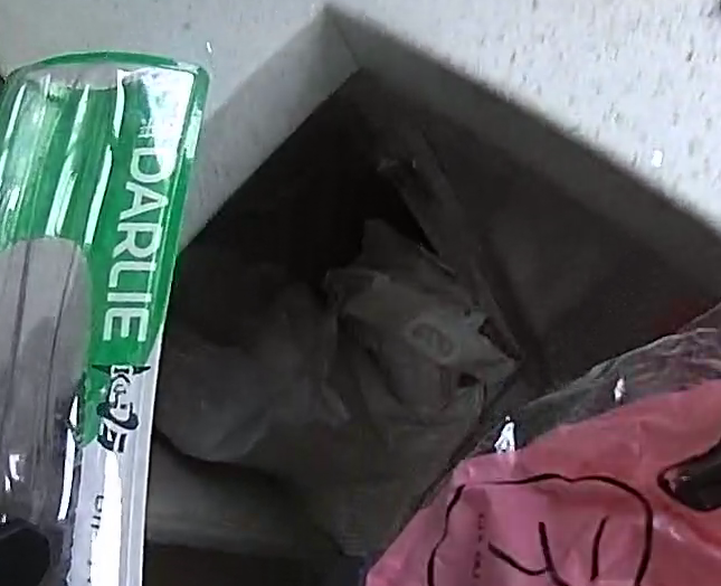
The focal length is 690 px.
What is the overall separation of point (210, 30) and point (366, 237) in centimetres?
41.3

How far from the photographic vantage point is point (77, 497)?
13.2cm

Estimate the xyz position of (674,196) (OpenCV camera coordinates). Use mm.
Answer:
(92, -31, 187)

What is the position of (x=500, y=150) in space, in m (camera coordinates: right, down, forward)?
(0.059, -0.063, 0.291)

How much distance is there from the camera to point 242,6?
0.309m

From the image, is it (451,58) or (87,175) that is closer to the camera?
(87,175)

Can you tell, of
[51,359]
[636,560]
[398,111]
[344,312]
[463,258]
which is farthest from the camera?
[344,312]

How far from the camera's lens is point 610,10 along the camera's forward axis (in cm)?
22.3

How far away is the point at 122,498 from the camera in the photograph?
0.133 metres

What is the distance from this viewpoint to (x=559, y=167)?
0.249 m

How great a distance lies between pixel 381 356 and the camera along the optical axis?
757 millimetres

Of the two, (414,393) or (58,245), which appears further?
(414,393)

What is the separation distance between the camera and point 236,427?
1.939ft

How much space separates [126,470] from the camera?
5.30 inches

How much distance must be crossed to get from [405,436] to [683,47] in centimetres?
66.7

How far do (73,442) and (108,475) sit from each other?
0.011m

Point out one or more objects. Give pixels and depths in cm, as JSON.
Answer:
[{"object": "grey bag", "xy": [372, 353], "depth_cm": 76.5}]

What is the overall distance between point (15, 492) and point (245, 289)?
1.739 ft
